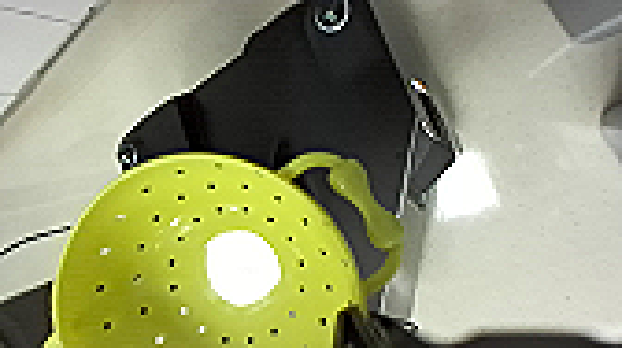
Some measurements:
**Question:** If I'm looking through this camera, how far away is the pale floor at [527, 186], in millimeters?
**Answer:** approximately 666 mm

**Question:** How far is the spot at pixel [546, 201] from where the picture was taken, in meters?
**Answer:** approximately 0.66 m

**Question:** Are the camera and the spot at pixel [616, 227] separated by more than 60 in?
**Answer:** nope

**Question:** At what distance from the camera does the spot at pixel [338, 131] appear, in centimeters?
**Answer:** approximately 50 cm

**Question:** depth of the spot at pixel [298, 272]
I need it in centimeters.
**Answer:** approximately 15 cm

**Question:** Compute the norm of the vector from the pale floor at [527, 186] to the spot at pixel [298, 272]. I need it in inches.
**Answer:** approximately 27 in

